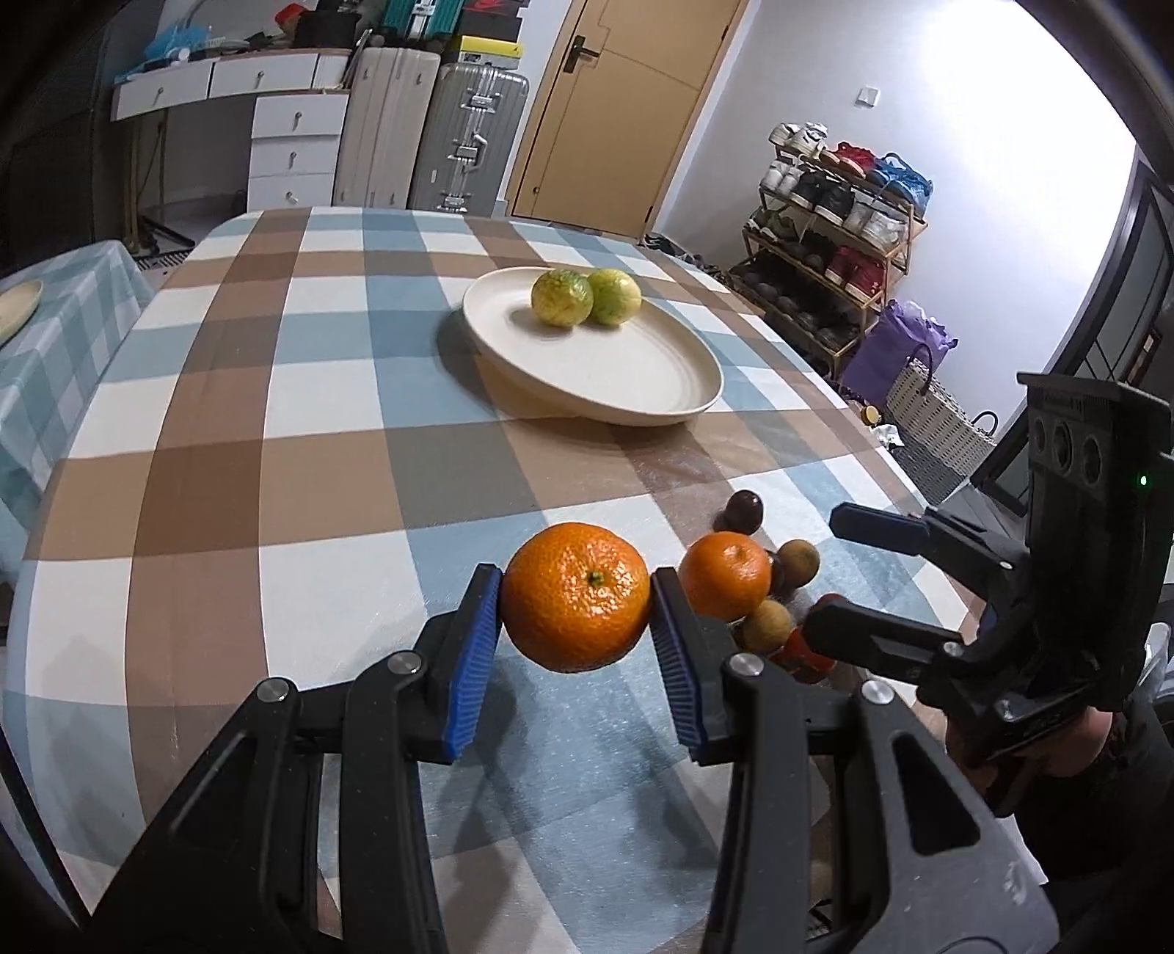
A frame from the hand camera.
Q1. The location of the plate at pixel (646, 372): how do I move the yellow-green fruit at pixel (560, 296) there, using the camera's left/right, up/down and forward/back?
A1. 6.5 centimetres to the right / 5.2 centimetres down / 2.7 centimetres forward

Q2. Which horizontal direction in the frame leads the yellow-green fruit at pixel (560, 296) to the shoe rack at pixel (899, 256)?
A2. right

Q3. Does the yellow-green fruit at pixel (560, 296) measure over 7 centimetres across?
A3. no

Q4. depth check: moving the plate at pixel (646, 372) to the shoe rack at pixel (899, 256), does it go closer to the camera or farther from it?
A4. farther

